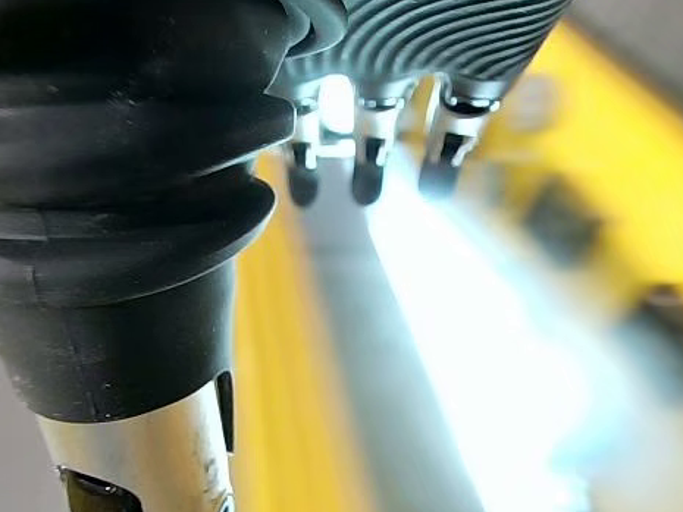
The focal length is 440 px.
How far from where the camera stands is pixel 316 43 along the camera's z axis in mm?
70

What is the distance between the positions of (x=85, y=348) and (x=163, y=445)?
25 millimetres

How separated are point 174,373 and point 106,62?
48 millimetres

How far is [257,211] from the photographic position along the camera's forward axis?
71 millimetres

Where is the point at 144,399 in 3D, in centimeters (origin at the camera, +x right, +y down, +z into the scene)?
(-3.2, 2.4, 7.0)

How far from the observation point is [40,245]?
5.4 cm

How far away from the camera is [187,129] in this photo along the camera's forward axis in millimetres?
53

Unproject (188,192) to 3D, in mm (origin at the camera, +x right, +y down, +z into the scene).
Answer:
(-21, -9, 61)

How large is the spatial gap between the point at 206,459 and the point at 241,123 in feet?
0.21

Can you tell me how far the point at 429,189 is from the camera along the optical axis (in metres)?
0.18

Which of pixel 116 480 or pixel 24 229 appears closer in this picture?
pixel 24 229

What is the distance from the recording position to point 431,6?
0.08 meters

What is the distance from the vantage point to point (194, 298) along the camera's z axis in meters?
0.07

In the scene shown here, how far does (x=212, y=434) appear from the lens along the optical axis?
85mm

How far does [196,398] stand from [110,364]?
1.8 cm

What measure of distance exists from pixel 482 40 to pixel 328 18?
4.0cm

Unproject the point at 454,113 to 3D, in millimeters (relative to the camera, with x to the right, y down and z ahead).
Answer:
(35, -45, 143)

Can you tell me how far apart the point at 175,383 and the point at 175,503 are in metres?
0.03

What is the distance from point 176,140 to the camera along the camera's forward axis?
0.05 m

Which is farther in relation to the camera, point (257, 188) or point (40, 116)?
point (257, 188)
